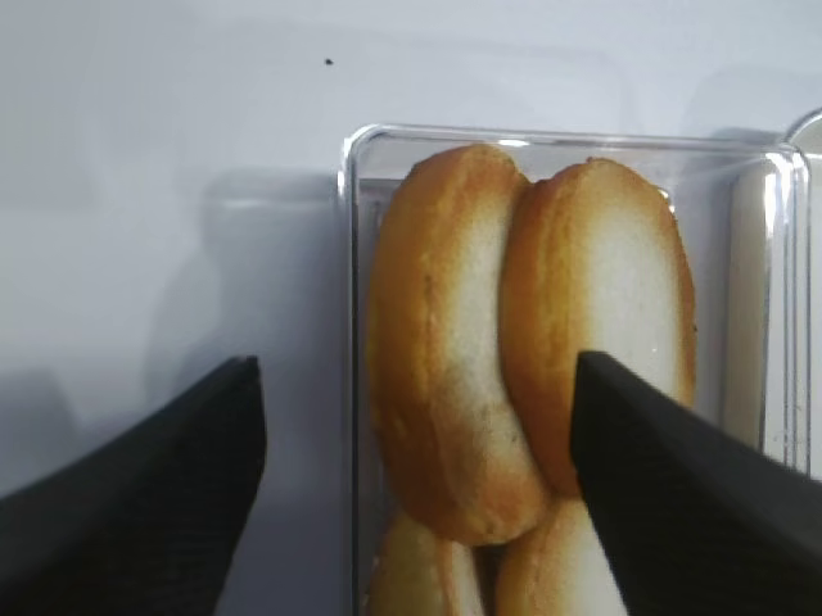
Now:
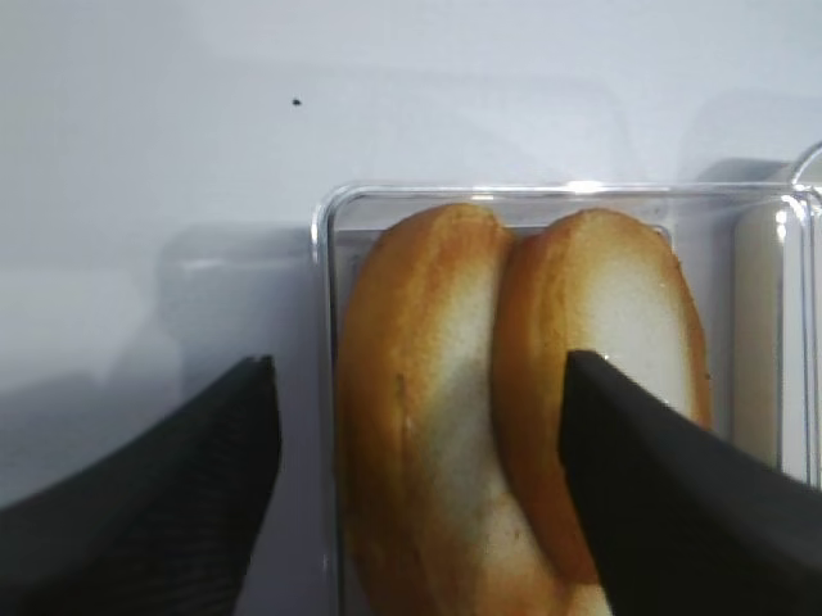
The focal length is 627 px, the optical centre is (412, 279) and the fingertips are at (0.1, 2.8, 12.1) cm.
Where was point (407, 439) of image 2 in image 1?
[431, 331]
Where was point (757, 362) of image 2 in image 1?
[744, 316]
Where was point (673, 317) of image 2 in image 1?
[667, 268]
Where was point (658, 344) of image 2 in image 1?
[651, 289]
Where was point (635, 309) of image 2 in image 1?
[632, 254]
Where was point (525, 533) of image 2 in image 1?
[521, 440]
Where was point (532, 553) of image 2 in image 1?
[525, 459]
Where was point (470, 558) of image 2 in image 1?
[474, 446]
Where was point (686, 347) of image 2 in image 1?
[677, 297]
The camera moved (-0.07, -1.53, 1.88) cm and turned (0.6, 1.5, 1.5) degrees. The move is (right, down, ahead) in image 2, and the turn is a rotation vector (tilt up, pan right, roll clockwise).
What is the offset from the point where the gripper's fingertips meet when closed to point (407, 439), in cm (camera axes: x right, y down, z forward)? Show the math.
Same point in image 1: (431, 331)
Lens distortion: small
Without the rotation = (431, 331) rotated by (-0.6, -1.5, -1.5) degrees = (416, 337)
Shift in y = 337 - 439 = -102 px
Pixels from centre = 337 - 279 = 58 px
Depth = (focal length * move down - pixels from centre * move ahead) / shift = (627 * (-1.53) - 58 * 1.88) / (-102) = (-959.31 - 109.04) / (-102) = -1068.35 / (-102) = 10.5 cm
Right of the camera = (x - centre x) * depth / focal length = (407 - 412) * 10.5 / 627 = -0.1 cm
Down from the camera = (y - centre y) * depth / focal length = (439 - 279) * 10.5 / 627 = 2.7 cm
From the fingertips = (right, down, depth) - fingertips = (-0.1, 2.7, 10.5) - (0.1, 2.8, 12.1) = (-0.2, -0.1, -1.6) cm
Between the fingers? yes
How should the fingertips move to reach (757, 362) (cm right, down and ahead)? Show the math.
Same point in image 1: (744, 316)
Lens distortion: small
Without the rotation = (744, 316) rotated by (-0.6, -1.5, -1.5) degrees = (724, 314)
Shift in y = 314 - 362 = -48 px
Pixels from centre = 314 - 279 = 35 px
Depth = (focal length * move down - pixels from centre * move ahead) / shift = (627 * (-1.53) - 35 * 1.88) / (-48) = (-959.31 - 65.8) / (-48) = -1025.11 / (-48) = 21.4 cm
Right of the camera ≈ 11.6 cm
Down from the camera ≈ 2.8 cm
From the fingertips = (right, down, depth) - fingertips = (11.6, 2.8, 21.4) - (0.1, 2.8, 12.1) = (11.5, 0.0, 9.3) cm
Between the fingers? no
